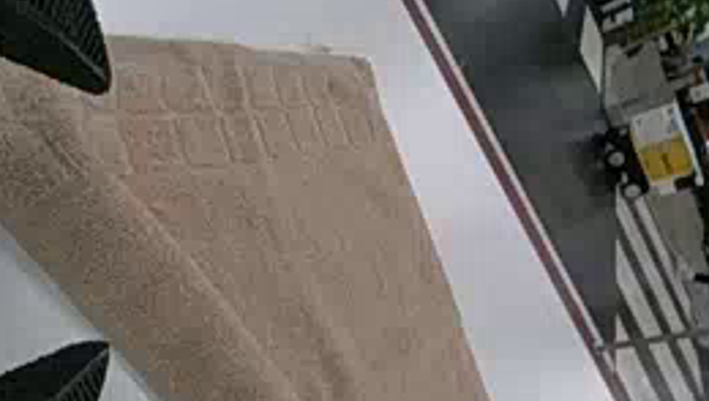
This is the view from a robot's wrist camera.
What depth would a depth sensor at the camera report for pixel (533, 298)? 61.7 cm.
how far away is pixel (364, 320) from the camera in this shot 37.2 cm.
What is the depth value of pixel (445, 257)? 49.0 cm.
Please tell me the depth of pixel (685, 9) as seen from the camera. 803.6 cm.
